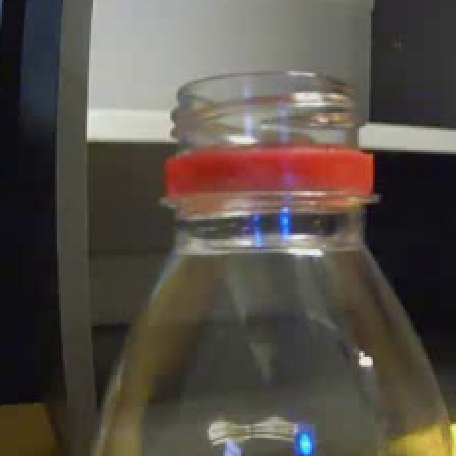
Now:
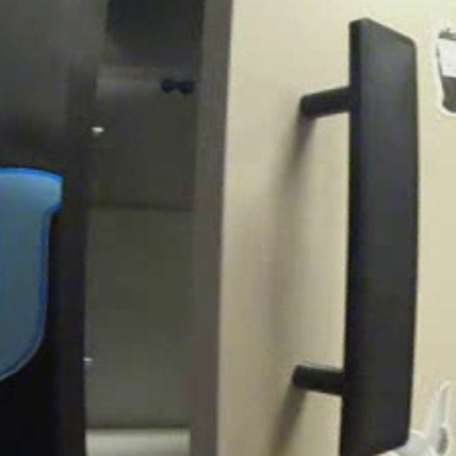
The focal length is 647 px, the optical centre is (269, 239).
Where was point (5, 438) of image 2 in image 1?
out of view
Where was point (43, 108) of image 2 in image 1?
out of view
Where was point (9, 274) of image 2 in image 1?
out of view
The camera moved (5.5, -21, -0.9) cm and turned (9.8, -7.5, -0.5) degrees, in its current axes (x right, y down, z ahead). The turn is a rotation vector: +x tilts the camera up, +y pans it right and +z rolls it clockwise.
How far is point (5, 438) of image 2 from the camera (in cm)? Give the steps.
Same point in image 1: out of view, so can't triangulate
Depth ≈ 70.1 cm
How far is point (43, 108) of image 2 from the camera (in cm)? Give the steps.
Same point in image 1: out of view, so can't triangulate
Depth ≈ 75.5 cm
